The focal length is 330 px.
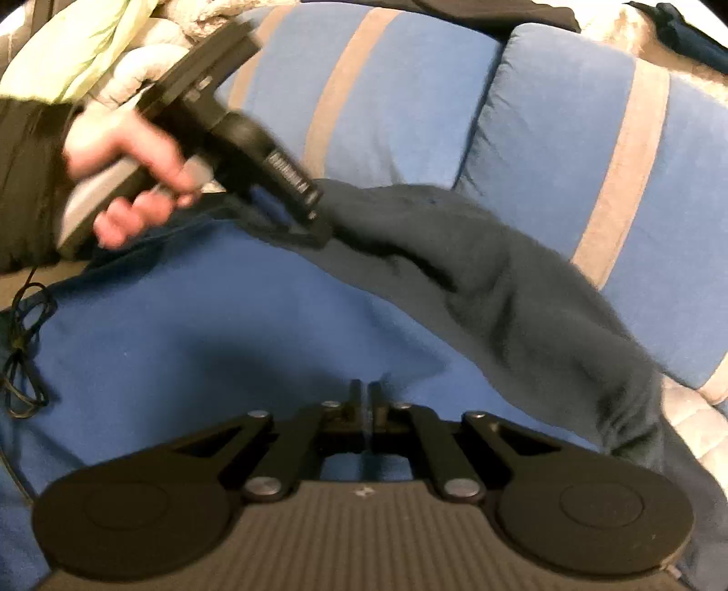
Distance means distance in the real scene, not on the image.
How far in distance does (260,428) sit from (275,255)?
0.21m

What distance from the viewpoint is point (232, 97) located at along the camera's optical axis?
0.46 m

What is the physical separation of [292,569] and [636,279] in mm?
356

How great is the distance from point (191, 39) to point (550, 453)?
2.694 feet

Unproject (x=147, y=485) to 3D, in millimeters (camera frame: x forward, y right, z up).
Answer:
(50, -41, -34)

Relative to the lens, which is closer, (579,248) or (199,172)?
(199,172)

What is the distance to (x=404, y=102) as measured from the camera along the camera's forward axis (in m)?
0.35

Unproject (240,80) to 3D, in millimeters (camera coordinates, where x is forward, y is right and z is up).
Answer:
(443, -199, 379)

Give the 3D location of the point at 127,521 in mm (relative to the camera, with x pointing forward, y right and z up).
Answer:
(39, -39, -36)

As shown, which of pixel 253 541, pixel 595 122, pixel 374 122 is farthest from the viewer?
pixel 374 122

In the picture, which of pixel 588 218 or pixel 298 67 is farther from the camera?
pixel 298 67

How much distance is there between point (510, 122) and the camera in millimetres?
296

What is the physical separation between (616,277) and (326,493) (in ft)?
1.11

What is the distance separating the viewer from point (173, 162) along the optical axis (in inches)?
6.25

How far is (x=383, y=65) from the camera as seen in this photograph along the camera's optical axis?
13.74 inches

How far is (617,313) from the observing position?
0.27 metres

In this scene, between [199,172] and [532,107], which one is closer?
[199,172]

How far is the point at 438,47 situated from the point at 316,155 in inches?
8.73

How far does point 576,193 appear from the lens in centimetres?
27.0

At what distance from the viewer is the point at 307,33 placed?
0.38m

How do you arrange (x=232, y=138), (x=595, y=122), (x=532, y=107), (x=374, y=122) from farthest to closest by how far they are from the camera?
(x=374, y=122)
(x=532, y=107)
(x=595, y=122)
(x=232, y=138)

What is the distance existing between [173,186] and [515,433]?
20.5cm

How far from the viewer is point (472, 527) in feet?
0.15
